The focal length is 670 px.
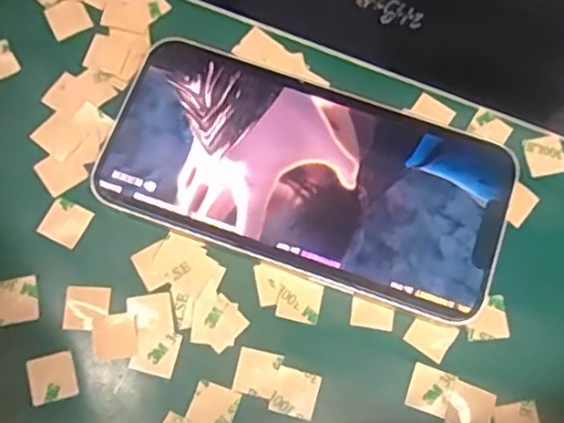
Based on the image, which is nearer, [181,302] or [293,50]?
[181,302]

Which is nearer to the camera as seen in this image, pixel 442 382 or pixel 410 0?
pixel 442 382

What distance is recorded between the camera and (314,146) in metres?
0.246

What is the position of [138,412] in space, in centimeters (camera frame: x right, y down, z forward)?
(-4.8, 6.7, 22.5)

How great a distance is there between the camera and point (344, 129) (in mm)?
248

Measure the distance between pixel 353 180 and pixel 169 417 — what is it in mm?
104

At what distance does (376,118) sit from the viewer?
0.249 m

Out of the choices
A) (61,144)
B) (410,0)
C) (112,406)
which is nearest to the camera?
(112,406)

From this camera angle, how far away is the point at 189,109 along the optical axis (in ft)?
0.816

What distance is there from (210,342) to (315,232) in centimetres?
5.3

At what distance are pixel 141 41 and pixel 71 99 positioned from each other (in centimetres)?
3.6

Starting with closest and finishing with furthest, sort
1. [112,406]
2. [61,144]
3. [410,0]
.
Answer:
1. [112,406]
2. [61,144]
3. [410,0]

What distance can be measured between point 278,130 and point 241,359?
83 mm

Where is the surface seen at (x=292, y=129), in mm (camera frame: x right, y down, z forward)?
(4, -30, 248)

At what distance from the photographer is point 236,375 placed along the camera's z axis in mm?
229

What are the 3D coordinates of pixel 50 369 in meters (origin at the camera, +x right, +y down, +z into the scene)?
(-0.078, 0.053, 0.227)

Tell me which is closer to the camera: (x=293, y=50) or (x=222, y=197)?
(x=222, y=197)

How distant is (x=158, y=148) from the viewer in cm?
24.3

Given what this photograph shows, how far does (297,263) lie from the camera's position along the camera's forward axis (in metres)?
0.234

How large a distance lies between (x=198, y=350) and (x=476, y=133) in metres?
0.134

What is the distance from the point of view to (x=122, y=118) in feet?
0.809

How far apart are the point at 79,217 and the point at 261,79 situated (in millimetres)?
84

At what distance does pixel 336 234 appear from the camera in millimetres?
236
